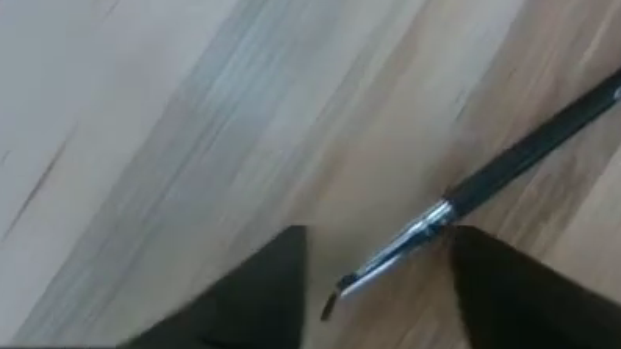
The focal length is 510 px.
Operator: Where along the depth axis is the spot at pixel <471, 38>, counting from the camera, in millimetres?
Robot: It's 100 mm away.
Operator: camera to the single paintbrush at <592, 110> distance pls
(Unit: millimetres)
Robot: 97 mm from the camera.
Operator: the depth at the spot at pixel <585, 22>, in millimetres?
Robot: About 99 mm.
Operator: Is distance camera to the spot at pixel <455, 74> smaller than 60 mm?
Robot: No
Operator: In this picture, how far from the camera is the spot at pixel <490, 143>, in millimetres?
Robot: It's roughly 101 mm from the lens.
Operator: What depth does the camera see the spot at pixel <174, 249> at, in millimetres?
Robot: 105 mm from the camera.
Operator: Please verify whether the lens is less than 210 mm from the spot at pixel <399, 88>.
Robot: Yes
